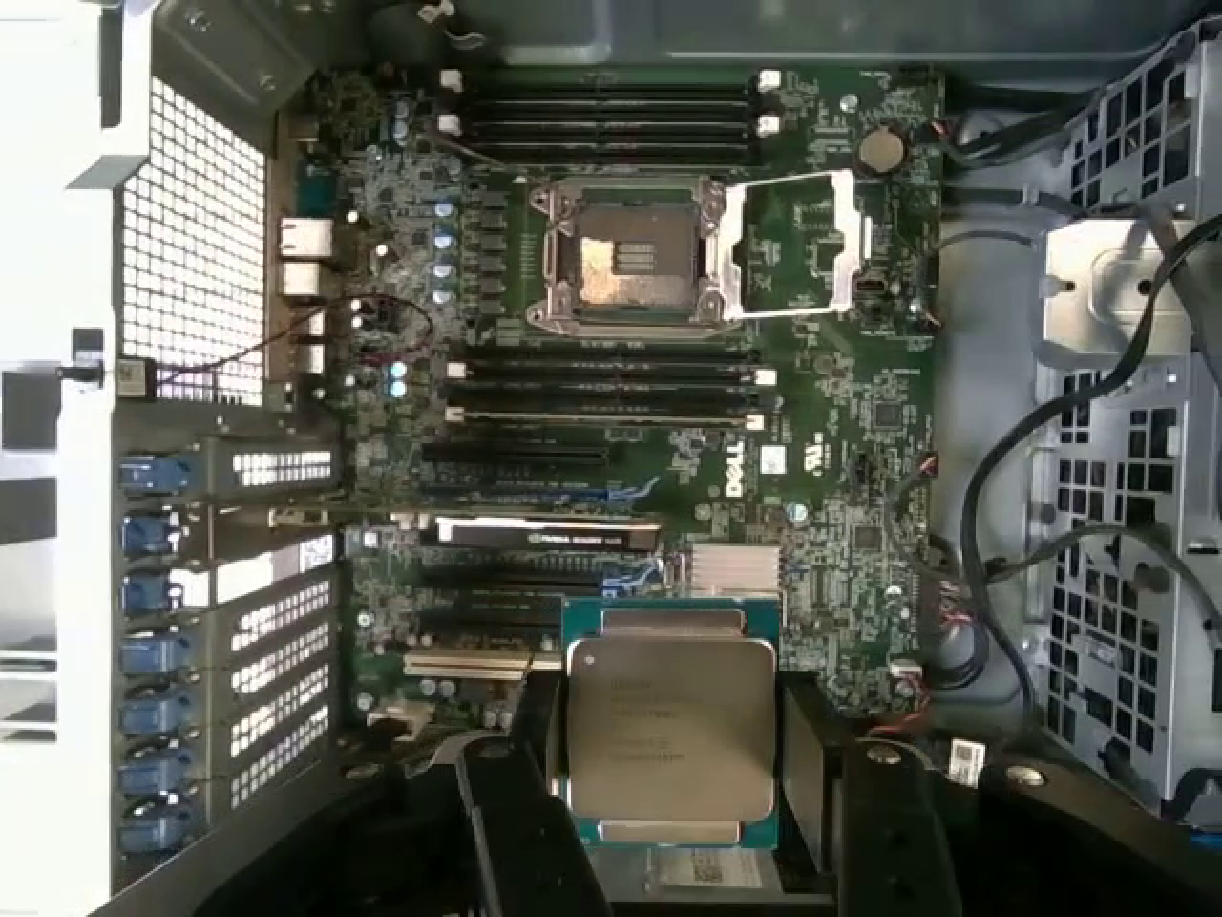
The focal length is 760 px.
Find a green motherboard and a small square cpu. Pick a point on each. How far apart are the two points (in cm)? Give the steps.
Green motherboard: pixel (642, 373), depth ≈ 36.3 cm
Small square cpu: pixel (669, 763), depth ≈ 15.6 cm
Gap across the image ≈ 10.6 cm
Depth gap = 36.3 − 15.6 = 20.7 cm
Straight-line distance = √(gap across the image² + depth gap²) = √(10.6² + 20.7²) = 23.3 cm
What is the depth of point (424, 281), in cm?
36.8
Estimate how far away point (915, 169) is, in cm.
35.7
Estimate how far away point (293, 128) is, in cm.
34.5
